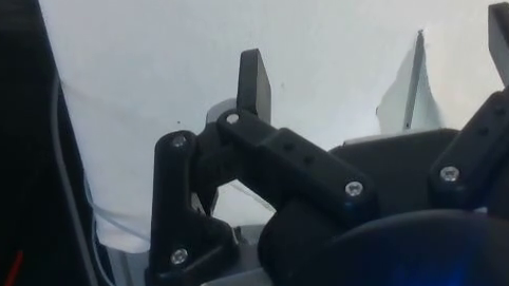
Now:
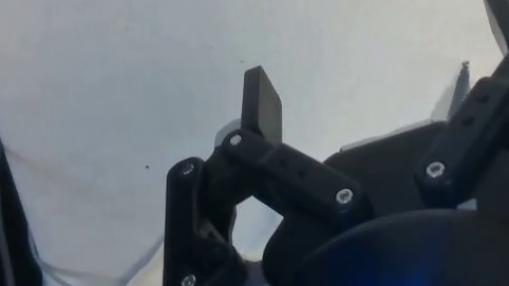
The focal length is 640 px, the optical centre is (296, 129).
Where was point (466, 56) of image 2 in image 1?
[421, 25]
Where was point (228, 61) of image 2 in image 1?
[238, 34]
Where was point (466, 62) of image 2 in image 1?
[421, 30]
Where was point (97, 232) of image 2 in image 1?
[139, 179]
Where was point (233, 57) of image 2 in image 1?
[242, 31]
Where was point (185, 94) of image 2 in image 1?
[206, 61]
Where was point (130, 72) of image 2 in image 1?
[164, 44]
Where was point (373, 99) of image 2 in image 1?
[351, 62]
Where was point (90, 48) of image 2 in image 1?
[133, 26]
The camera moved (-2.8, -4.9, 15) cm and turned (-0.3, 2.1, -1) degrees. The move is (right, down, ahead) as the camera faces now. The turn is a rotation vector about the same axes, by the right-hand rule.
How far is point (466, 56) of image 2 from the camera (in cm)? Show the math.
In image 1: (421, 25)
Lens distortion: small
Corrected for the turn = (421, 25) rotated by (0.3, -2.1, 1) degrees = (399, 24)
Shift in x = 399 - 466 = -67 px
Pixels from centre = 399 - 296 = 103 px
Depth = (focal length · move right - pixels from centre · move ahead) / shift = (640 · (-2.8) - 103 · 15) / (-67) = (-1792 - 1545) / (-67) = -3337 / (-67) = 49.8 cm
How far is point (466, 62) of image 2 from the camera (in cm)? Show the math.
In image 1: (421, 30)
Lens distortion: small
Corrected for the turn = (421, 30) rotated by (0.3, -2.1, 1) degrees = (399, 29)
Shift in x = 399 - 466 = -67 px
Pixels from centre = 399 - 296 = 103 px
Depth = (focal length · move right - pixels from centre · move ahead) / shift = (640 · (-2.8) - 103 · 15) / (-67) = (-1792 - 1545) / (-67) = -3337 / (-67) = 49.8 cm
